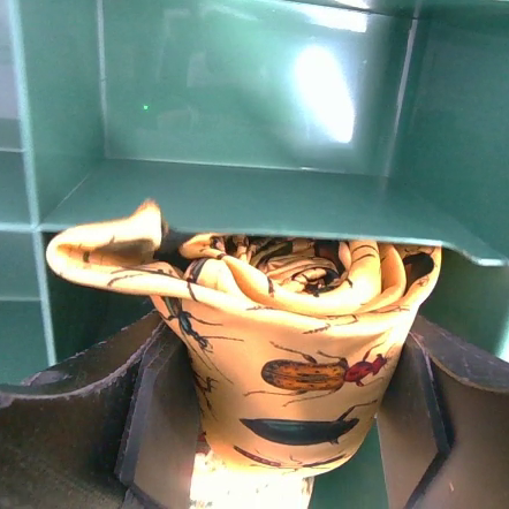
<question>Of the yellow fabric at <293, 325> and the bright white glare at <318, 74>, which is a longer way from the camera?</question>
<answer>It would be the bright white glare.</answer>
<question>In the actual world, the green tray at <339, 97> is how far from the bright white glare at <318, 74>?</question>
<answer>Approximately 1.1 cm.</answer>
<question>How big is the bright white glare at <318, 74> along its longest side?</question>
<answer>3.7 cm.</answer>
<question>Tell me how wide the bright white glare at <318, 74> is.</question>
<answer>Just about 1.6 cm.</answer>
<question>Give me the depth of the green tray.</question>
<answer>Maybe 16.6 cm.</answer>
